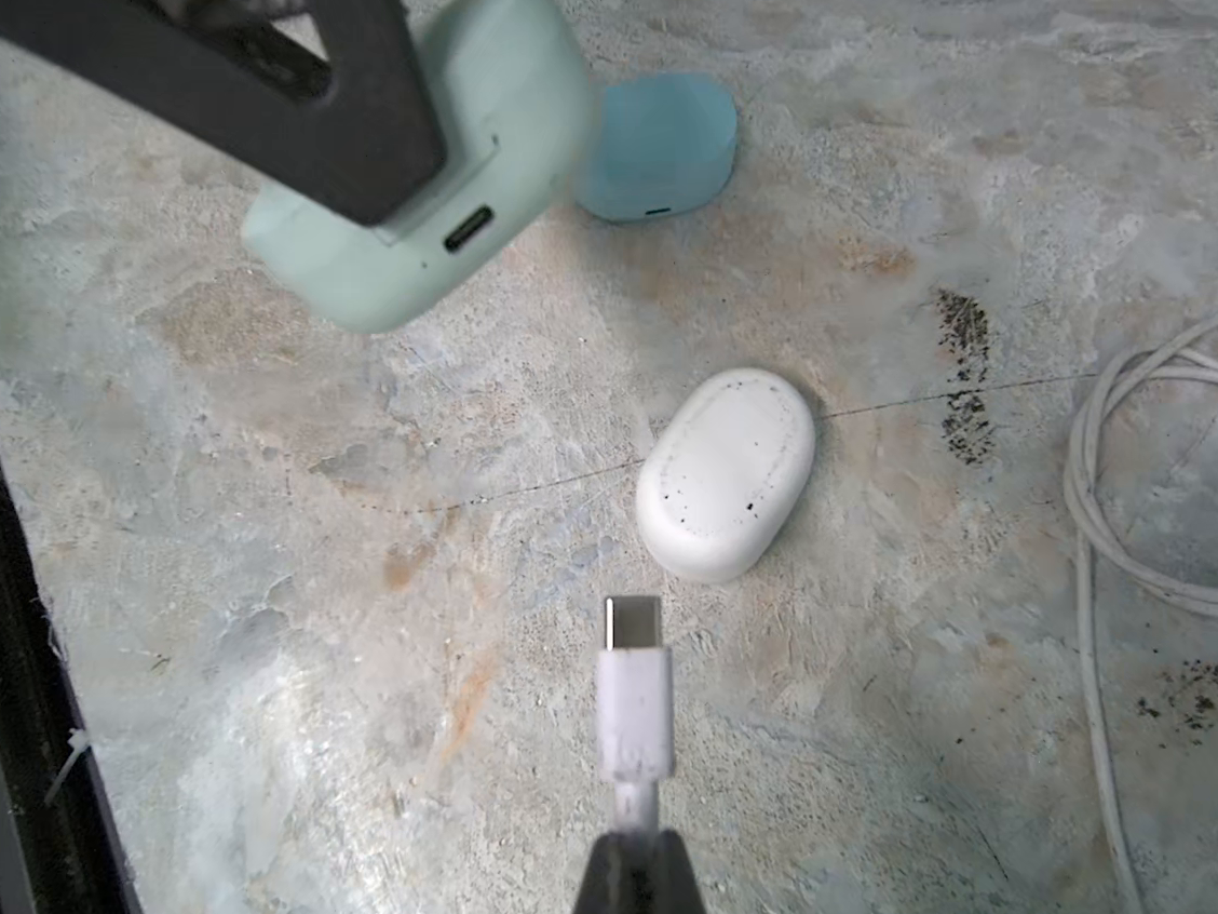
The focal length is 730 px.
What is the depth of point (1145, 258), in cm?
23.9
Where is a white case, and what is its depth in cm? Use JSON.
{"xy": [727, 471], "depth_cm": 19.3}
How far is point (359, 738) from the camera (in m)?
0.20
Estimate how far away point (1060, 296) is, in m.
0.24
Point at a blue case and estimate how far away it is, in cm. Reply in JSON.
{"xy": [657, 147], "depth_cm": 23.6}
